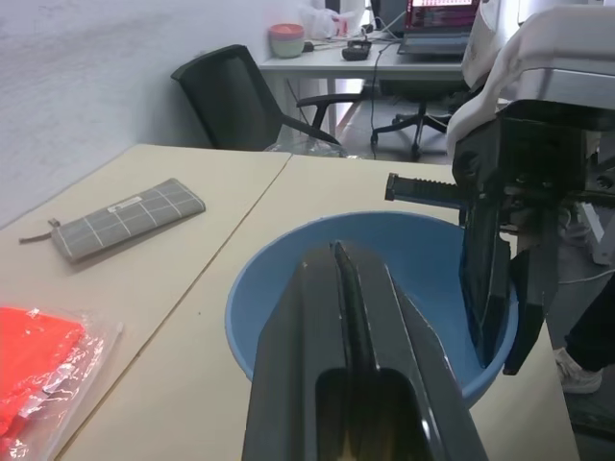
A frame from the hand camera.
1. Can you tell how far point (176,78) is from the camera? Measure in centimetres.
Depth: 91.6 cm.
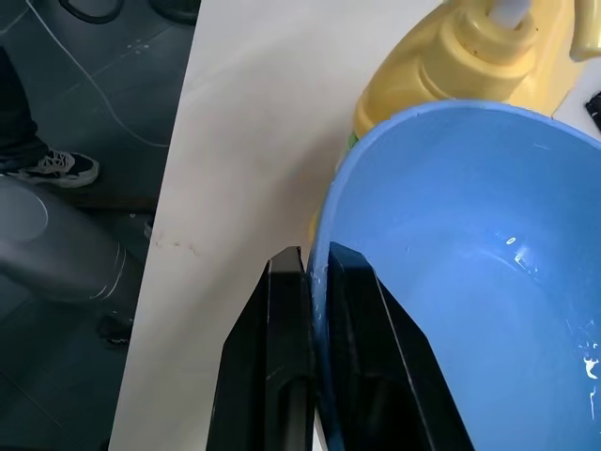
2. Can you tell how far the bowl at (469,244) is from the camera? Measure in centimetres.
Depth: 14.1 cm.
